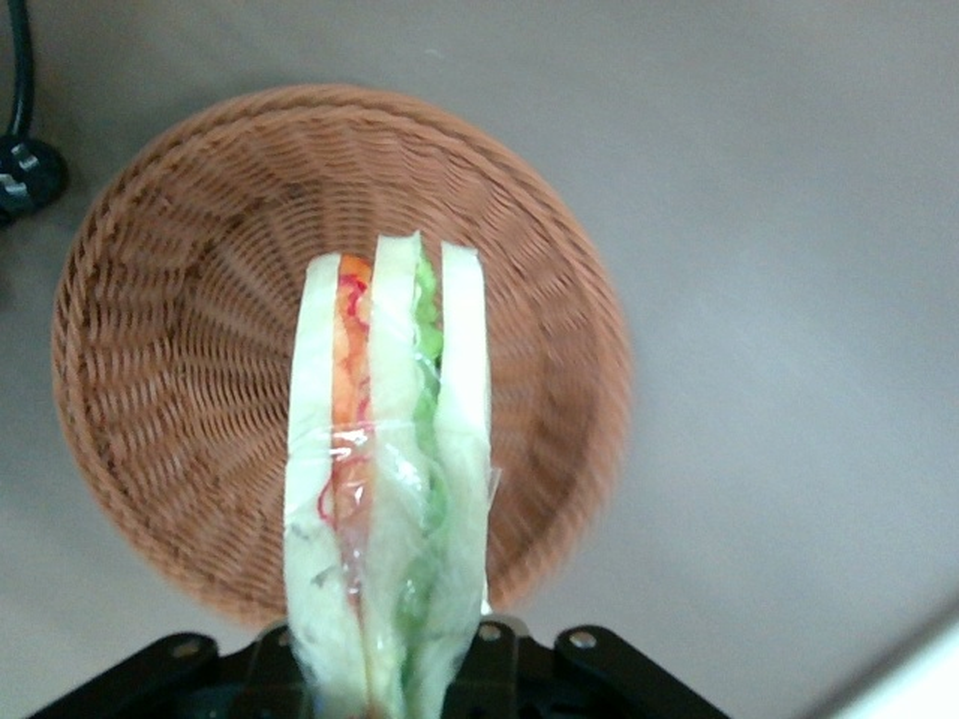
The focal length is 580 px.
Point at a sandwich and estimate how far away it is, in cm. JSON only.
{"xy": [387, 438], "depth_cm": 10.9}
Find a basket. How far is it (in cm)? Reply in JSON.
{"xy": [177, 295], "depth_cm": 31.6}
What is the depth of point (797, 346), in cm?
33.9
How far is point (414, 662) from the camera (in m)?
0.103
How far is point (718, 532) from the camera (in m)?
0.363
